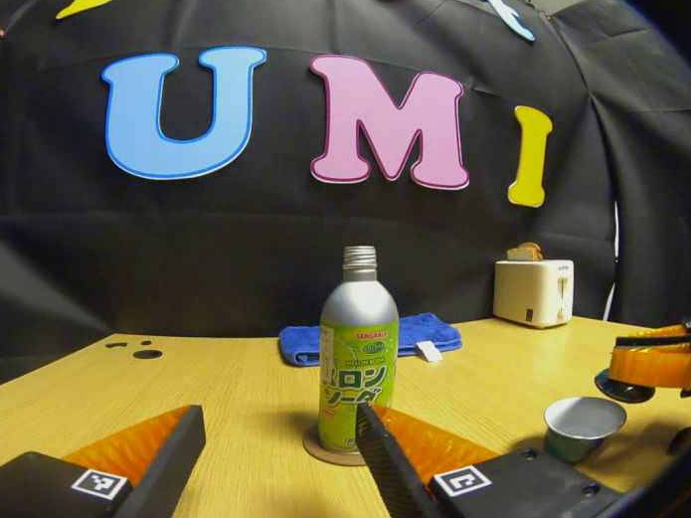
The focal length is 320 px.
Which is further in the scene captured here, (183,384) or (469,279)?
(469,279)

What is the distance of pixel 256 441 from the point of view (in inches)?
9.63

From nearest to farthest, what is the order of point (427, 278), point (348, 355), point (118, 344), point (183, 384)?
point (348, 355)
point (183, 384)
point (118, 344)
point (427, 278)

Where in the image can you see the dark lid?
[620, 388]

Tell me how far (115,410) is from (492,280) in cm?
80.2

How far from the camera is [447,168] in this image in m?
0.645

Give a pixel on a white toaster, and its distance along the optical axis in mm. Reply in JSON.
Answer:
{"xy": [534, 293], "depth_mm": 615}

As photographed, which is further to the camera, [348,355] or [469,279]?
[469,279]

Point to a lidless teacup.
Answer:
[581, 426]

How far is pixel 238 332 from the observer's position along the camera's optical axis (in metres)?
0.597

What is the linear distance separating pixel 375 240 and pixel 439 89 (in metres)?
0.432

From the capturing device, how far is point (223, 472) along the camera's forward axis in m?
0.188

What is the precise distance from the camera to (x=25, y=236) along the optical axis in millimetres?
398

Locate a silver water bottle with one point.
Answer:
(357, 352)

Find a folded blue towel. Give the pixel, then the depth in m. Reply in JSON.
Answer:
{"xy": [422, 333], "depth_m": 0.580}

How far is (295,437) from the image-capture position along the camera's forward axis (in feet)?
0.850

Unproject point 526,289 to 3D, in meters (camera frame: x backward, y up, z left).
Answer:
(-0.638, -0.075, -0.417)

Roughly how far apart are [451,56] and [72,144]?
929mm

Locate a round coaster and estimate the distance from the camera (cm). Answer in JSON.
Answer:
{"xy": [321, 450], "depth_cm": 23.6}

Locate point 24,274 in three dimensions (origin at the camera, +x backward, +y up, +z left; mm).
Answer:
(-403, -36, 653)

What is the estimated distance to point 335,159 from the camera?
0.576 metres

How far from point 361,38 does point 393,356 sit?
2.401ft

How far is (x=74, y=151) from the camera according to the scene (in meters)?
0.421
